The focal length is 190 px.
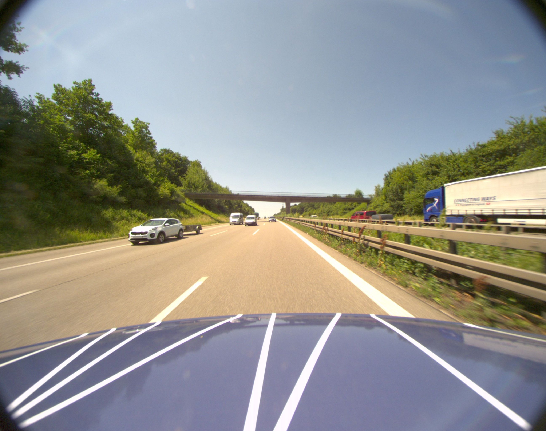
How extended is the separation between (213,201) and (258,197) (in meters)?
22.5

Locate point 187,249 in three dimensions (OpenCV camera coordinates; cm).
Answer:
(-471, 174, 1044)

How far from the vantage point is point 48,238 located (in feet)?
46.0

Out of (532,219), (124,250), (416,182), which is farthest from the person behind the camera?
(416,182)

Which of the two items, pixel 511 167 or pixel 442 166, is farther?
pixel 442 166

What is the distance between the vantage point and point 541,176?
1159 cm

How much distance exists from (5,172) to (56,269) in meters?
15.3

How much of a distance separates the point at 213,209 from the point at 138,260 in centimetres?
6211

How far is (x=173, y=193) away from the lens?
40107mm

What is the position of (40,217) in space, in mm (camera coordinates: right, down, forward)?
(-17933, 9, 14729)

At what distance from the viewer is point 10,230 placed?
13.0m

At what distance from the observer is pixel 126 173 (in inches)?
1153

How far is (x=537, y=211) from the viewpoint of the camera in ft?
38.7

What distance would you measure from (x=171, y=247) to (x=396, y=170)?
51458mm

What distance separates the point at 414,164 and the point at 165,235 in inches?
1857

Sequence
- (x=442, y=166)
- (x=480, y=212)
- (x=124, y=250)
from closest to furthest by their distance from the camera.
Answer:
(x=124, y=250), (x=480, y=212), (x=442, y=166)

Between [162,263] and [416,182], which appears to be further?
[416,182]

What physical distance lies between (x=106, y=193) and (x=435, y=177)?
49034 mm

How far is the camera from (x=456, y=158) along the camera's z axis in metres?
31.6

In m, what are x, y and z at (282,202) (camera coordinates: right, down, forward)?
(2.56, -4.71, 58.50)

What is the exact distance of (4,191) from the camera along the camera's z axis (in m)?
16.2

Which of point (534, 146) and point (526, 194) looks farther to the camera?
point (534, 146)

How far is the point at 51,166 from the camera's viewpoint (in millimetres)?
19211
